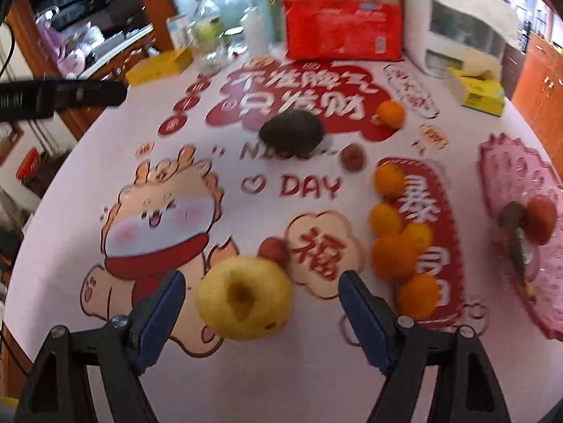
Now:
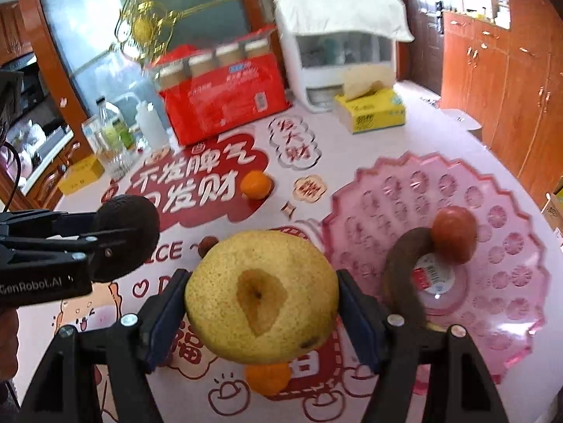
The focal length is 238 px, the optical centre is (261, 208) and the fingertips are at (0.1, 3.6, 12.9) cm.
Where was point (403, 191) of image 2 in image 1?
[511, 168]
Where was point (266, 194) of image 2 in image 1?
[399, 125]
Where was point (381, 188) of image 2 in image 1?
[501, 157]
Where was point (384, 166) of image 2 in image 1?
[505, 141]
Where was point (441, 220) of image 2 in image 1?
[537, 203]
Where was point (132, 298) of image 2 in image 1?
[240, 193]
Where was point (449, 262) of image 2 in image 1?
[532, 241]
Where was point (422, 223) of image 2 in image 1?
[518, 200]
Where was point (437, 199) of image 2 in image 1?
[530, 186]
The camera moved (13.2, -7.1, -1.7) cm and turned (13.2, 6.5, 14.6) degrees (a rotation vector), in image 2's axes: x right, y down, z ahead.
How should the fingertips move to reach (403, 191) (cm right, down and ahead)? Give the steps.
In image 1: (511, 168)
Lens distortion: too large to triangulate
Depth by eye ≈ 25.7 cm
Right of the camera ≈ 17.6 cm
Down from the camera ≈ -2.1 cm
Offset = (right, down, depth) − fingertips = (17.6, -2.1, 25.7) − (0.1, 3.6, 12.9) = (17.5, -5.7, 12.8) cm
Would closing now pinch that exact spot? no
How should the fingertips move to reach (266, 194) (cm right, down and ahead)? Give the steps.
In image 1: (399, 125)
Lens distortion: too large to triangulate
Depth by eye ≈ 34.7 cm
Right of the camera ≈ 0.6 cm
Down from the camera ≈ -2.2 cm
Offset = (right, down, depth) − fingertips = (0.6, -2.2, 34.7) − (0.1, 3.6, 12.9) = (0.5, -5.8, 21.8) cm
Would closing now pinch that exact spot? no
